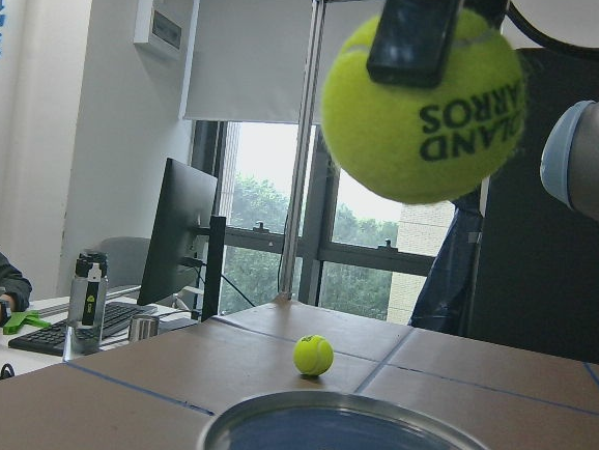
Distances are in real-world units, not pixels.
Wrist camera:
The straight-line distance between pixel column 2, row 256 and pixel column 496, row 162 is 150 cm.
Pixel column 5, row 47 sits 218 cm from the camera.
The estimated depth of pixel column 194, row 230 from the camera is 128 cm.
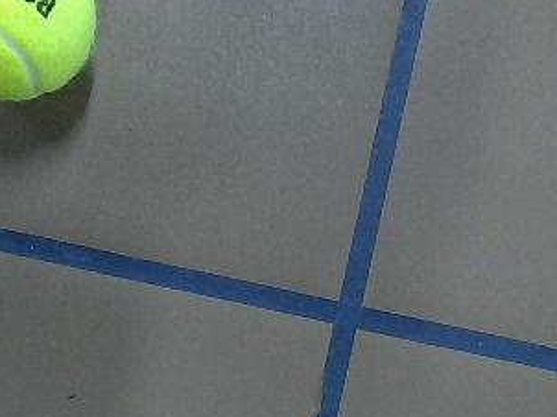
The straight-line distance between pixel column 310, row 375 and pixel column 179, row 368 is 6 cm.
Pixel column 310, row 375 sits 37 cm from the camera.
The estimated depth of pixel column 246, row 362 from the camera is 37 cm.
